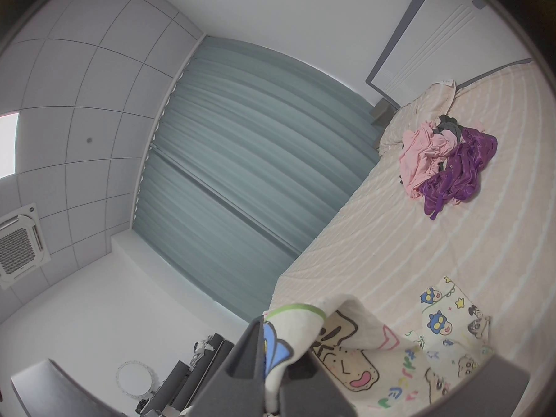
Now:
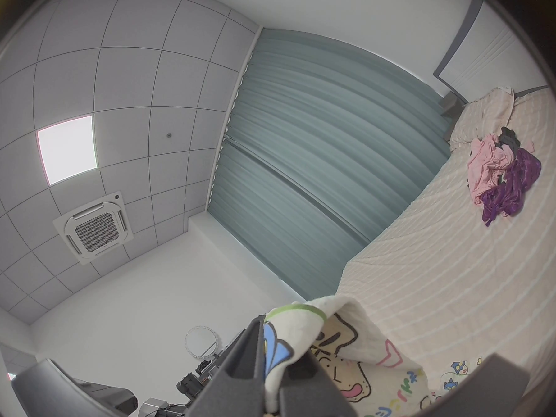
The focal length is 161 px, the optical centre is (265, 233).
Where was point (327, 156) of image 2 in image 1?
[253, 166]
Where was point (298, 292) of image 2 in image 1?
[234, 311]
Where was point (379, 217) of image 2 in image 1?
[309, 228]
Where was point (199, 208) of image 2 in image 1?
[123, 226]
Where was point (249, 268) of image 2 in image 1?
[178, 291]
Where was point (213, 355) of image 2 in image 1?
[151, 392]
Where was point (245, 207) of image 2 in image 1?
[170, 223]
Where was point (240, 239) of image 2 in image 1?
[167, 260]
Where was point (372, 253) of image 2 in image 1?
[301, 266]
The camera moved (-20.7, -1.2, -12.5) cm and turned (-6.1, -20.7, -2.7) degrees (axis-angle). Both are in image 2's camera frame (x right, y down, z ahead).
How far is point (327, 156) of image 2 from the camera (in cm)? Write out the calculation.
Match in image 1: (253, 166)
Lens distortion: too large to triangulate
Depth by eye ≈ 159.1 cm
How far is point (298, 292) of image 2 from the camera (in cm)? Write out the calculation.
Match in image 1: (234, 311)
Lens distortion: small
Corrected for the turn = (234, 311) rotated by (6.1, 20.7, 2.7) degrees = (290, 290)
Shift in x = 290 − 298 = -8 px, too small to triangulate
Depth by eye ≈ 270.8 cm
